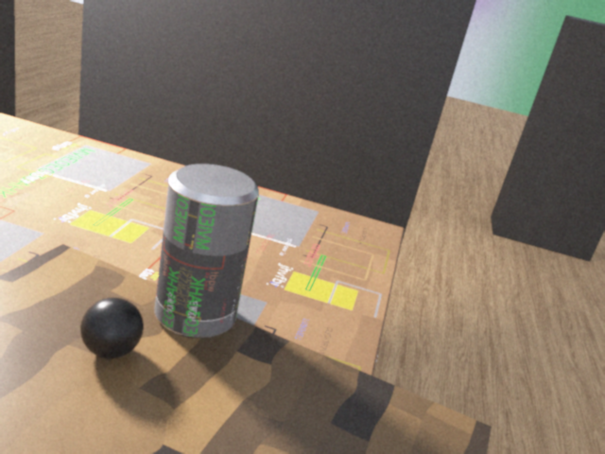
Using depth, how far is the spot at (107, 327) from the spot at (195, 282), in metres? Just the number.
0.069

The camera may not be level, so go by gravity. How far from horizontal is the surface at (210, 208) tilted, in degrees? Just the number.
89

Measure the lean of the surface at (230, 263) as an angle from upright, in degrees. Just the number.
0

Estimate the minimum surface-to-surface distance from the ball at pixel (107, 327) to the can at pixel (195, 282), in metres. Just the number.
0.025

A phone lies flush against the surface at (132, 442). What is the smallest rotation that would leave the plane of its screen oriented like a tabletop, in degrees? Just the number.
0

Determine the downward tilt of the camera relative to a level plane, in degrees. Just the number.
26

